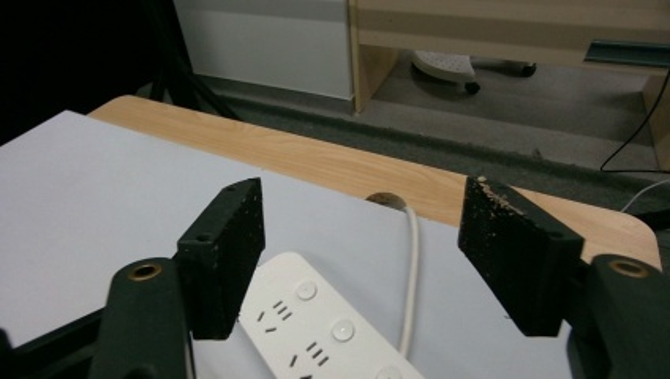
> At what distance from the camera does the spot at (484,161) appear, in cm?
135.5 centimeters
> Distance of the power strip located at (332,332) from the lens, in cm?
22.8 centimeters
> What depth does the camera see the spot at (154,26) at, in cm?
130.8 centimeters
> How much farther into the scene does the spot at (606,54) lie than the spot at (21,291), in cm?
77.5 centimeters
> From the camera, how far is the spot at (476,351), in cm?
24.6 centimeters
> Who's farther from the camera here, the spot at (353,338) or the spot at (478,291)?
the spot at (478,291)
> If you stretched a string from the power strip located at (332,332) straight to the spot at (606,54), how long would it be, in cm?
133.9 centimeters
> What is the distance between the spot at (154,26) and the spot at (476,351), measured point to point, in cm?
152.0 centimeters
